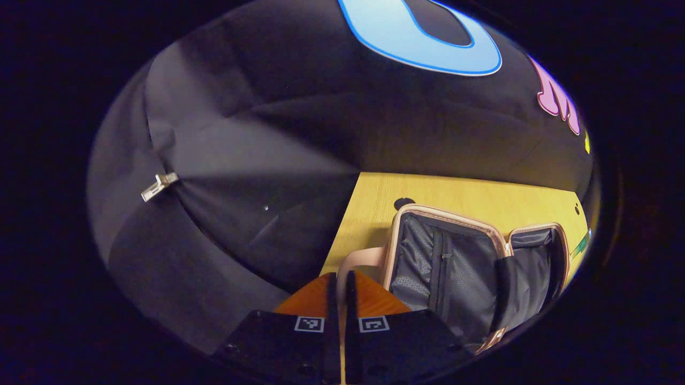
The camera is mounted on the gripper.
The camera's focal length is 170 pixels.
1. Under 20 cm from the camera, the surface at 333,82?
No
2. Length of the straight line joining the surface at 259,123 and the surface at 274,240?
~36.0 cm
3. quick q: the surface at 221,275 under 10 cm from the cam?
No
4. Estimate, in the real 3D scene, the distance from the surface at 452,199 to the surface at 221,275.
~65.4 cm
